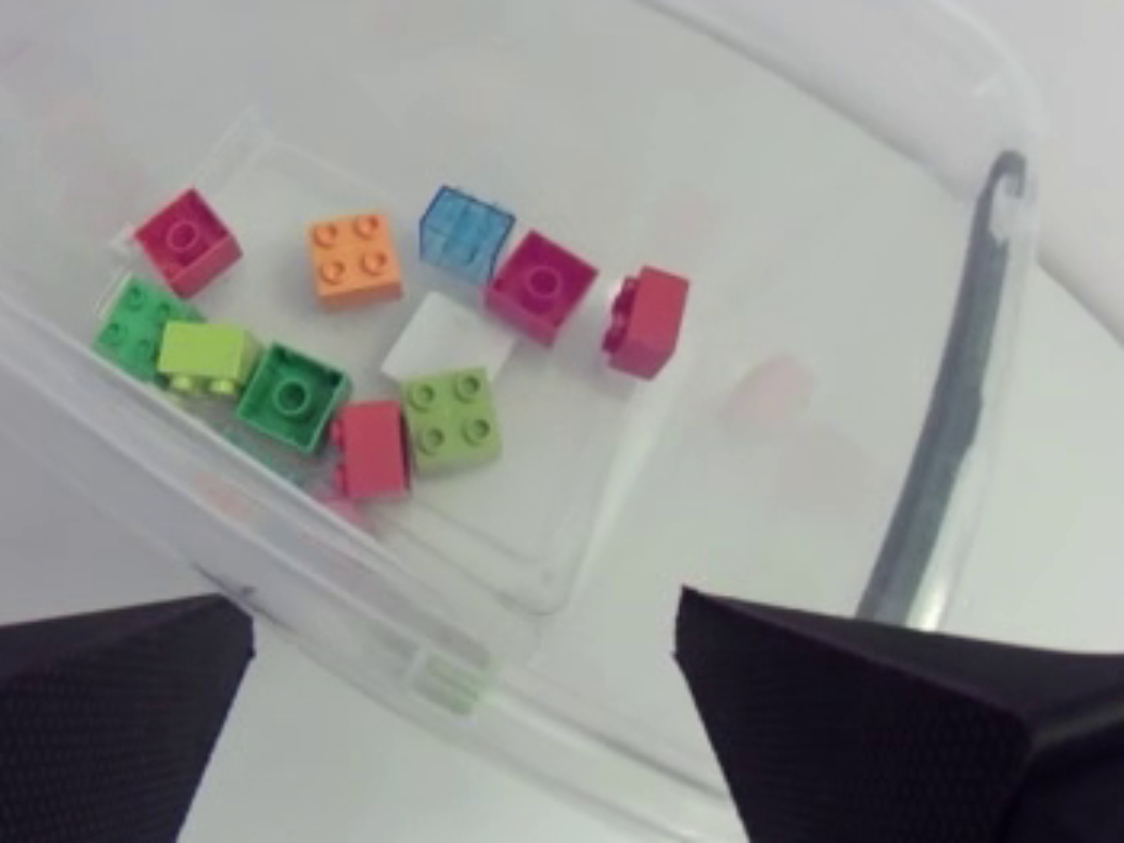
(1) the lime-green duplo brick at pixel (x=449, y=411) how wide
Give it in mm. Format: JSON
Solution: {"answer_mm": 31}
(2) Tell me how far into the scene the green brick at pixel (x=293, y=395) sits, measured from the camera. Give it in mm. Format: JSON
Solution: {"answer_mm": 259}
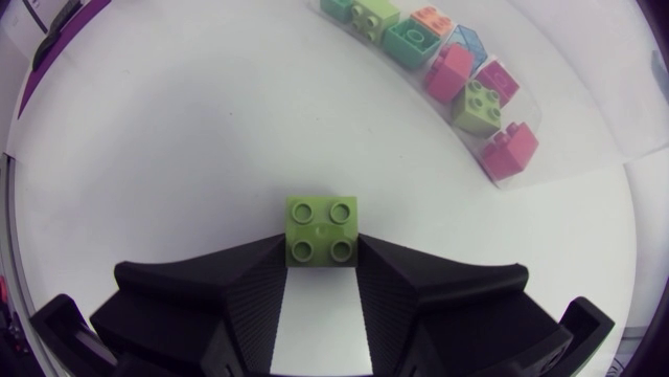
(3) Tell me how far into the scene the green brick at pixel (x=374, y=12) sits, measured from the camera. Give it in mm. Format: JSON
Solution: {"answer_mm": 134}
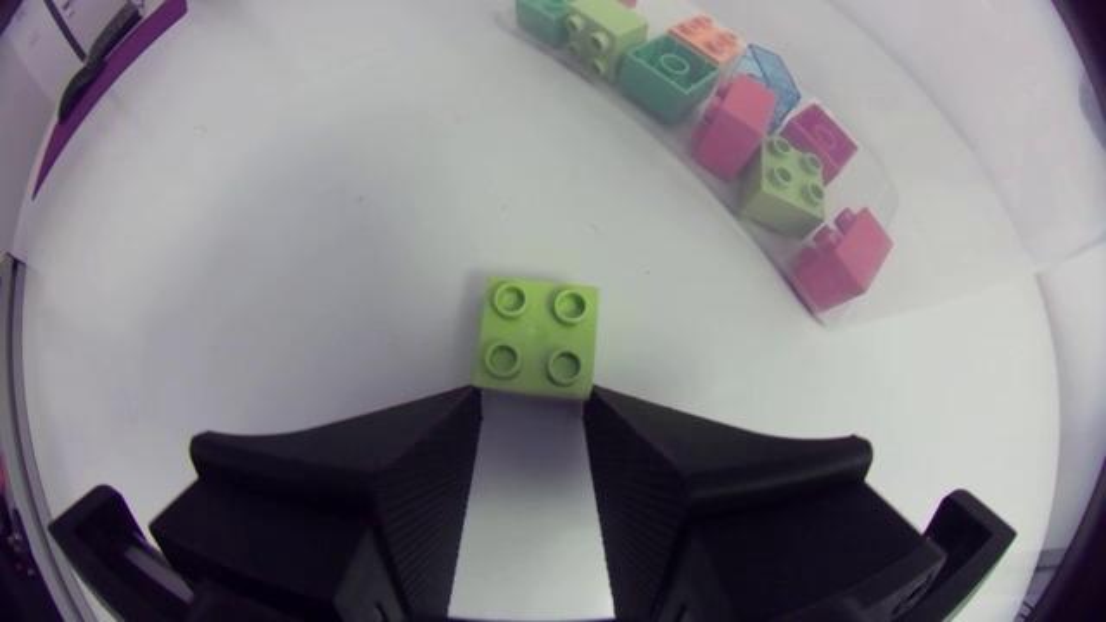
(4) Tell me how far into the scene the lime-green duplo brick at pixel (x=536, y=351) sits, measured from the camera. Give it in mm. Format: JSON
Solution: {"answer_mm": 100}
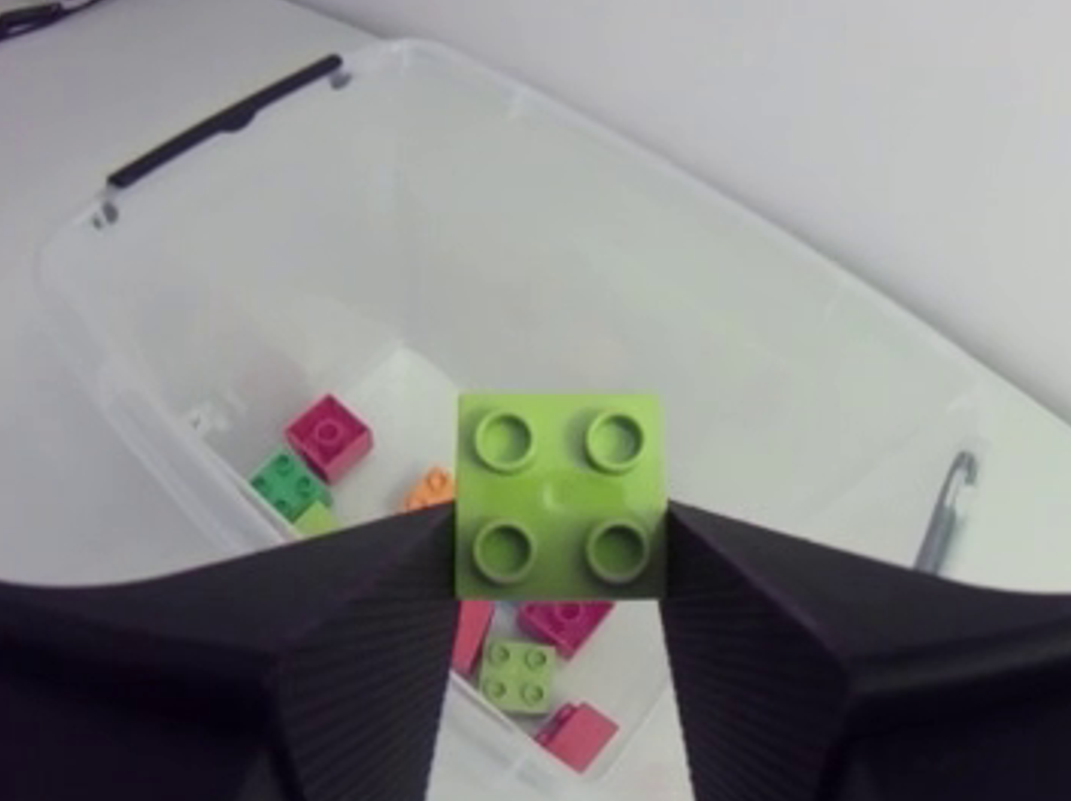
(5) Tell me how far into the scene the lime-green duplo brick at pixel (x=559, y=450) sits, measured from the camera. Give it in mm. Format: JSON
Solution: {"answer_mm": 100}
